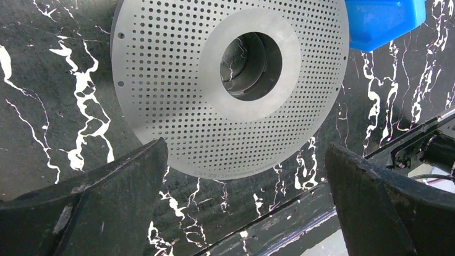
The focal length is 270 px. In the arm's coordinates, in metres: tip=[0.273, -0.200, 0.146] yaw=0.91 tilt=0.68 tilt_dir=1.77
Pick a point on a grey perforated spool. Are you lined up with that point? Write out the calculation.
Grey perforated spool: pixel (177, 64)
Going straight down, the gripper lands at: (205, 106)
Error right in the image ≈ -0.018 m
Error up in the image ≈ 0.033 m
Image right, in the arm's axes = (cos(yaw), sin(yaw)) = (cos(0.91), sin(0.91)) = (0.614, 0.790)
Image up, in the arm's axes = (-sin(yaw), cos(yaw)) = (-0.790, 0.614)
Move = error right × image right + error up × image up = -0.018 × (0.614, 0.790) + 0.033 × (-0.790, 0.614) = (-0.037, 0.006) m
Goal = tip + move = (0.273, -0.200) + (-0.037, 0.006) = (0.236, -0.194) m
Distance to move = √((-0.037)² + 0.006²) = 0.037 m
Lined up (within 0.02 m)? 0.037 ≥ 0.02, so no
